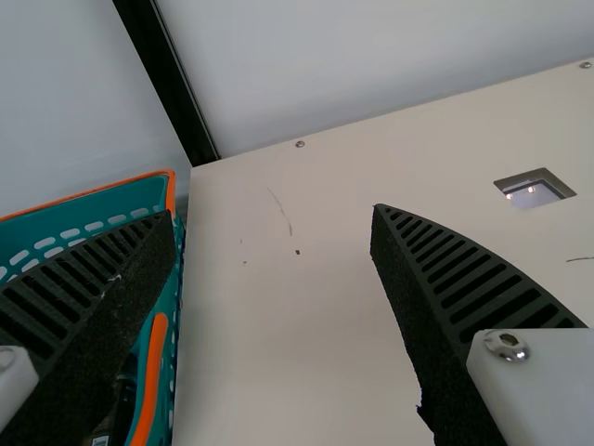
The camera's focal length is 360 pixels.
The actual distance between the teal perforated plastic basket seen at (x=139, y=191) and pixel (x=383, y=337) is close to 14 in.
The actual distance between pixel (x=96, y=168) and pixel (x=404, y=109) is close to 20 in.
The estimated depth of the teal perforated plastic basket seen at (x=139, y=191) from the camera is 19 in.
